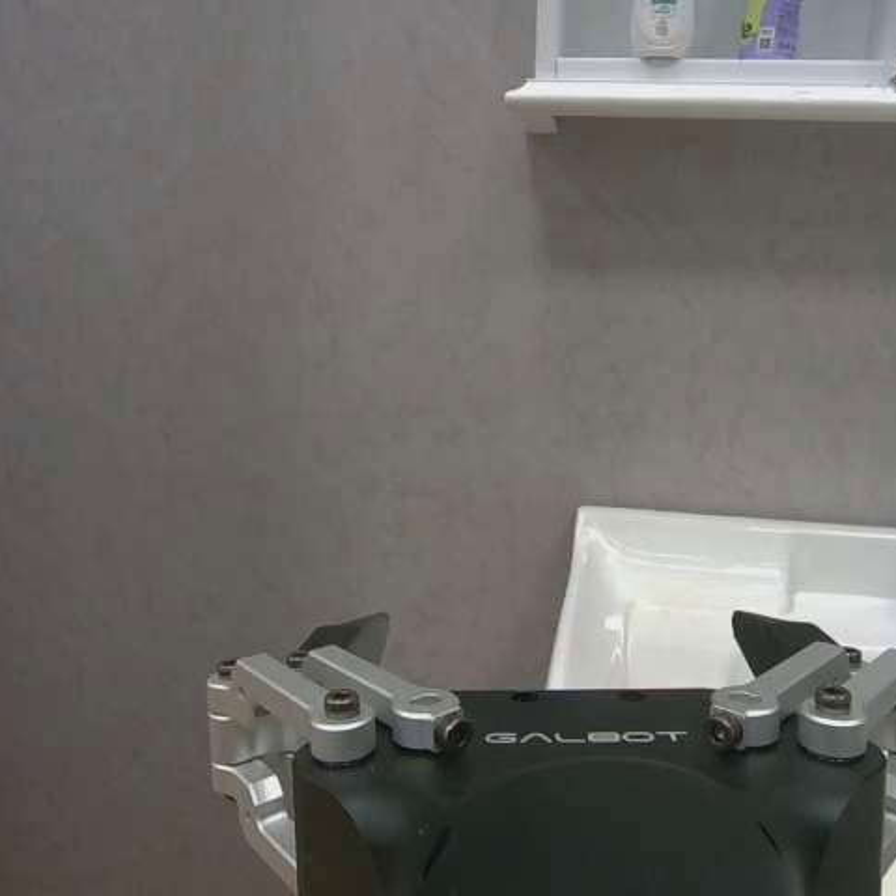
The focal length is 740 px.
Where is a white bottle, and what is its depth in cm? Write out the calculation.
Location: (667, 27)
Endpoints: (631, 28), (691, 28)
Span in pixels = 691 - 631 = 60 px
Actual span ≈ 4.6 cm
Depth = focal length · actual span / span in pixels = 740 · 4.6 / 60 = 56.7 cm
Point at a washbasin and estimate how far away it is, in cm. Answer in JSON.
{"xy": [659, 579], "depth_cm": 70.6}
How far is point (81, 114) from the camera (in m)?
0.712
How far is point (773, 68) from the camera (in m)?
0.560
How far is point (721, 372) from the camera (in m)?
0.716
